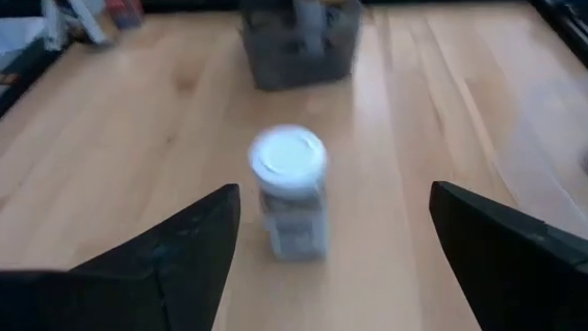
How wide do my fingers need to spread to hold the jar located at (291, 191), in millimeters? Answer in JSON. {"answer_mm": 41}
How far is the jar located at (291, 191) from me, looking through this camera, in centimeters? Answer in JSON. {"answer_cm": 20.1}
